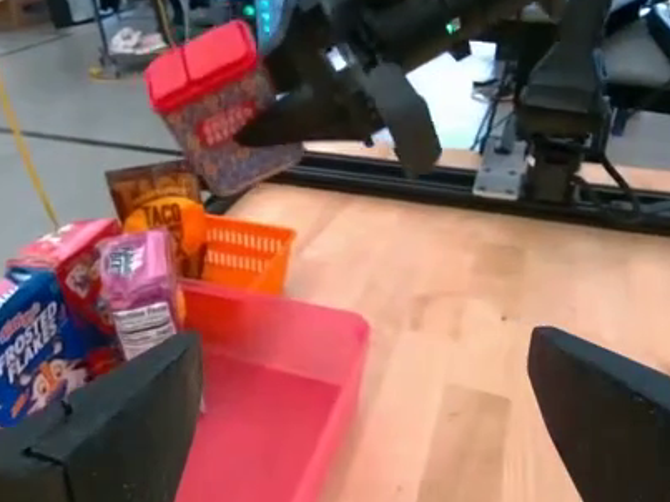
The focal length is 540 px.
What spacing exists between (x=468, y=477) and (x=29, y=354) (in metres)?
0.284

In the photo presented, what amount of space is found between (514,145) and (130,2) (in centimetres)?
454.2

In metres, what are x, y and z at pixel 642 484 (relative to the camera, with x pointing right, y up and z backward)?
(0.043, -0.033, -0.076)

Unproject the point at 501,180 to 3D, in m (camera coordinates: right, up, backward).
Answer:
(0.199, 0.085, -0.654)

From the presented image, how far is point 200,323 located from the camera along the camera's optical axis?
0.440 m

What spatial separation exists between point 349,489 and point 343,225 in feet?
1.087

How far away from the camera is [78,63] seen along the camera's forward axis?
4.570 metres

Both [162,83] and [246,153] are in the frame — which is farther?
[246,153]

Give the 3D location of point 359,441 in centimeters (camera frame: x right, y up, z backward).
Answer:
(1.7, -13.1, -37.1)

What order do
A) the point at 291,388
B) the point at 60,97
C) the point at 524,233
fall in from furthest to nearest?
1. the point at 60,97
2. the point at 524,233
3. the point at 291,388

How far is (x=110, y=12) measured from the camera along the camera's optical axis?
434.9cm

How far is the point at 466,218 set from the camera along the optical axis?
2.047ft

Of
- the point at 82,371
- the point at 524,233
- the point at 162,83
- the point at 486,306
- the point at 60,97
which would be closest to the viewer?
the point at 162,83

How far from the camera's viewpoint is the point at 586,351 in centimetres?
9.3

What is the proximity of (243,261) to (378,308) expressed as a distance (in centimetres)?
13.8

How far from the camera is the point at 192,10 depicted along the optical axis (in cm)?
447.9

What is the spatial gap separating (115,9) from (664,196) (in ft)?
15.534

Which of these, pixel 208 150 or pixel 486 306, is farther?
pixel 486 306

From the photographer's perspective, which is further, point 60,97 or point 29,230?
point 60,97

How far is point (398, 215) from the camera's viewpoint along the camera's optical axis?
634mm

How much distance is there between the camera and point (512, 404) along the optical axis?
397 mm

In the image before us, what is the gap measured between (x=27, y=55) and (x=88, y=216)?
11.188 ft

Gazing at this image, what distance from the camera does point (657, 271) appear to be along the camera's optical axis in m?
0.533
